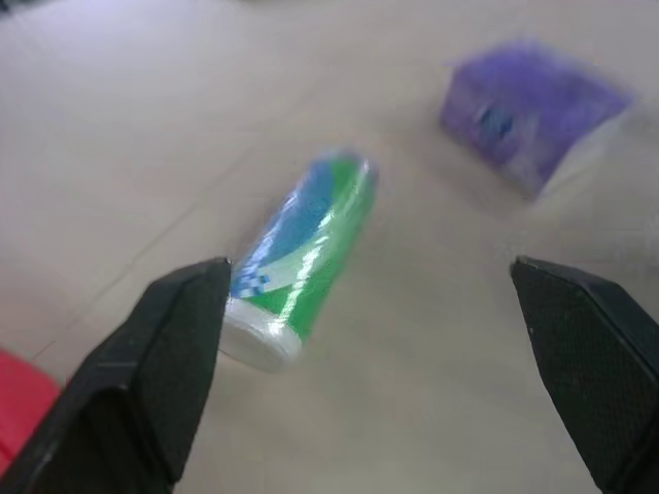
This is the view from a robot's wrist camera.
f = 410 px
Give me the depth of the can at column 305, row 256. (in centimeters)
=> The camera is 21.2 centimeters from the can at column 305, row 256.
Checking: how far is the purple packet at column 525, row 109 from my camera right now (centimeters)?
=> Roughly 27.4 centimeters from the viewpoint.
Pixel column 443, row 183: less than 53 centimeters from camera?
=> yep
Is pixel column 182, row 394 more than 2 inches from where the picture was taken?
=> yep
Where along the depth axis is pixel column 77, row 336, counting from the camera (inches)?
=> Close to 8.7 inches.
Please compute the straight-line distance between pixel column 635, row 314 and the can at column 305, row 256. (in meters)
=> Estimated: 0.158 meters.
